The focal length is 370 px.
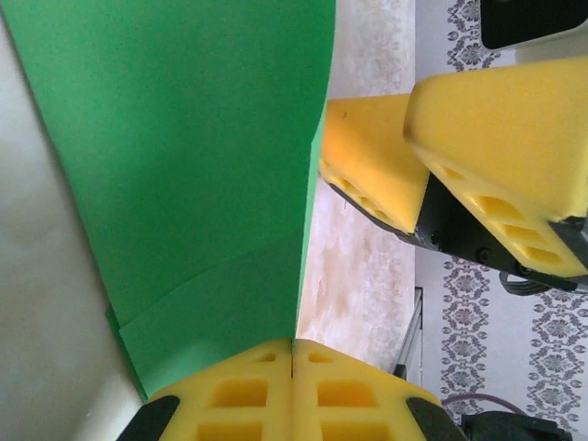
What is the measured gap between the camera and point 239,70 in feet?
0.244

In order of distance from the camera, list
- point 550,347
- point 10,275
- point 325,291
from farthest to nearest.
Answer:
point 550,347
point 325,291
point 10,275

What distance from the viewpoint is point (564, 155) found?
2.75 inches

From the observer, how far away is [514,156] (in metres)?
0.072

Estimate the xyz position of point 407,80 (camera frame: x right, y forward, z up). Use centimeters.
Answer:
(13.7, 44.5, 16.9)

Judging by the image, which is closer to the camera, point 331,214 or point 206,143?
point 206,143

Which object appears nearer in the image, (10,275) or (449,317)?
(10,275)

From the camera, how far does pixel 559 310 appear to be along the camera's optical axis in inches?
21.87

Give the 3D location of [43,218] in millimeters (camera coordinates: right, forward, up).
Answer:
(-50, 71, 0)

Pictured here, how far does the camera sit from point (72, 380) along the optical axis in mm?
77

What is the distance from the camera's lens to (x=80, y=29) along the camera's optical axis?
0.225 ft

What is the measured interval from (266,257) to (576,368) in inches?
27.32

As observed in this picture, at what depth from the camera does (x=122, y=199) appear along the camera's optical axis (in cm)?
7.7

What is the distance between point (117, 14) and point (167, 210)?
0.039 metres

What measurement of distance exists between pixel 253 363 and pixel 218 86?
58 mm

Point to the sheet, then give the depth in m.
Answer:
(184, 165), 0.077 m

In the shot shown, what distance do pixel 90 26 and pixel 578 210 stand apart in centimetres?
9.9

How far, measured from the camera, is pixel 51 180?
7.3 cm
